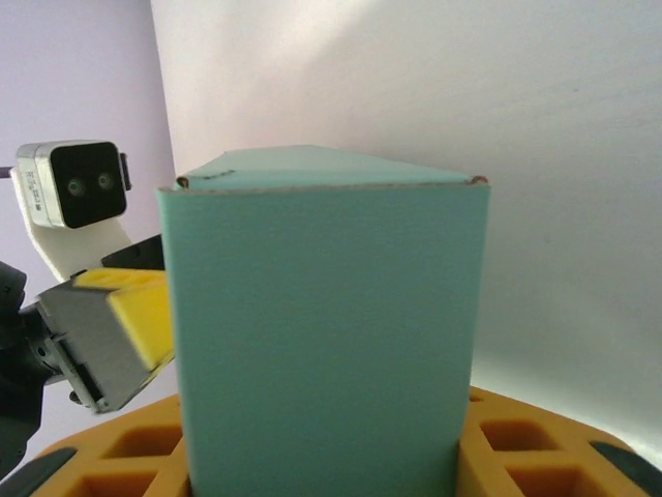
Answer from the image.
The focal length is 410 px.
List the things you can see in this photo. A teal box, orange gripper fingers, a robot arm with a yellow part, a small two-lens camera and a pale surface.
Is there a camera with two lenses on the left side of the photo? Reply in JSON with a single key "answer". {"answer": "yes"}
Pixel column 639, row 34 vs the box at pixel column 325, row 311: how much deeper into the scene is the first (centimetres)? ~2.9 centimeters.
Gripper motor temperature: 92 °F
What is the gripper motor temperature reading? 92 °F
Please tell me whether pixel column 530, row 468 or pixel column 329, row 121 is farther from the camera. Pixel column 329, row 121.
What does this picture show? A teal box is held up close between orange gripper fingers, with another robot arm carrying a small camera at the left and a pale surface behind.
